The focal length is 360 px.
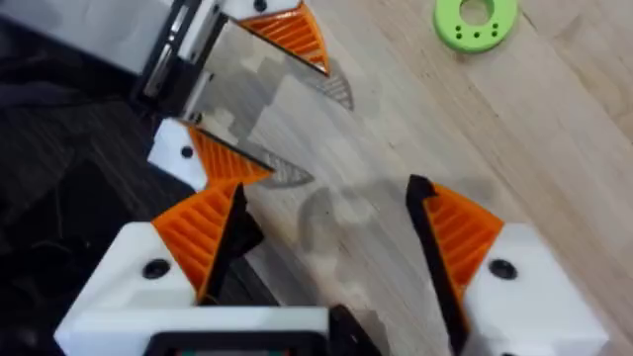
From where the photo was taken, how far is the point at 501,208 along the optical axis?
1.410ft

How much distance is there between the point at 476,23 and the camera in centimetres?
42.0

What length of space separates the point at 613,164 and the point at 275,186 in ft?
1.299

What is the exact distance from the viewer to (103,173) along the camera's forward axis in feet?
4.585

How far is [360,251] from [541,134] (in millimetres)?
253

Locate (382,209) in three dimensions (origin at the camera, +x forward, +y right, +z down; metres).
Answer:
(0.448, 0.076, 0.045)

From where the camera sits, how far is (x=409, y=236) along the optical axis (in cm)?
44.5

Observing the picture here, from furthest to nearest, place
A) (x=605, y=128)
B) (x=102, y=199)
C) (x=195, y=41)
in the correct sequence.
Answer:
1. (x=102, y=199)
2. (x=605, y=128)
3. (x=195, y=41)

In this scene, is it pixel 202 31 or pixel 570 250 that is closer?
pixel 202 31

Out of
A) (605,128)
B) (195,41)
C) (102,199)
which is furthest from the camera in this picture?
(102,199)

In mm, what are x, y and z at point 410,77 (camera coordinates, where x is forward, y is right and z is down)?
(436, 109, -115)

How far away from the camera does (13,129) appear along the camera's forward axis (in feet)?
4.742

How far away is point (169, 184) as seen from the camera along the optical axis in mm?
1360

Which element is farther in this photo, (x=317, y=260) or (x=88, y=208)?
(x=88, y=208)

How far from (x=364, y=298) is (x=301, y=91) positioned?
273mm

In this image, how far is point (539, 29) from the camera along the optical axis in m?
0.414

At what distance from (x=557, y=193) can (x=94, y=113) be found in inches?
60.45

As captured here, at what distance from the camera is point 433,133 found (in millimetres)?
436

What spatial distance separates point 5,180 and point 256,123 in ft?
5.128

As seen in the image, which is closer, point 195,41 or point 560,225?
point 195,41

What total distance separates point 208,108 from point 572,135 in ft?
1.450

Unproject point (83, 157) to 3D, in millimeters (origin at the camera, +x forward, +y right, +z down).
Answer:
(1408, -925, -59)

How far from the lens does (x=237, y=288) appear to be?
4.263ft
